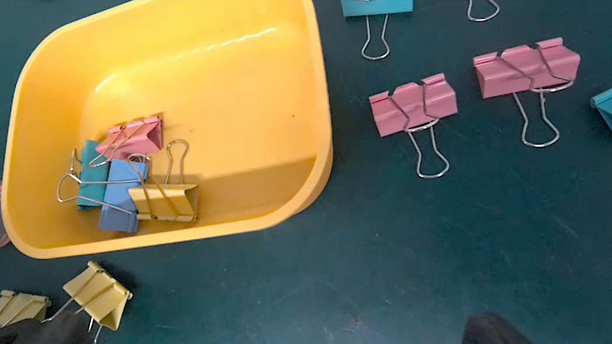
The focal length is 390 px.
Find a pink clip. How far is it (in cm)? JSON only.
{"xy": [526, 68], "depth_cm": 23.6}
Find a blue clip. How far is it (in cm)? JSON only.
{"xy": [122, 221], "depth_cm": 30.7}
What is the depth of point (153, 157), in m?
0.327
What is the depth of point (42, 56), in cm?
32.4
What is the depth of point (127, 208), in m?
0.307
